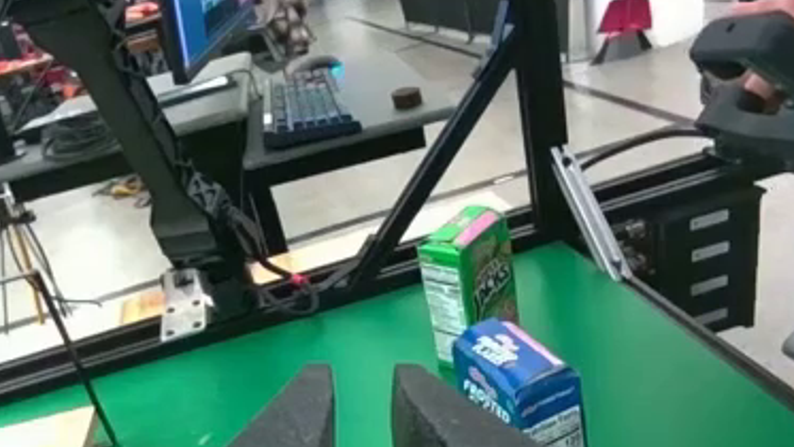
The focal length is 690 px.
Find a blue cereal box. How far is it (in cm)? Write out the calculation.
Location: (518, 382)
Edges: (459, 340), (582, 420)
Size in the image = √((582 - 459)² + (420 - 340)²) = 147 px
Physical size ≈ 8.1 cm
Distance = focal length × physical size / size in the image = 690 × 8.1 / 147 = 38.0 cm
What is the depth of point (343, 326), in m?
0.705
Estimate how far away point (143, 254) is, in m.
3.332
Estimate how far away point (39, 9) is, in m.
0.515
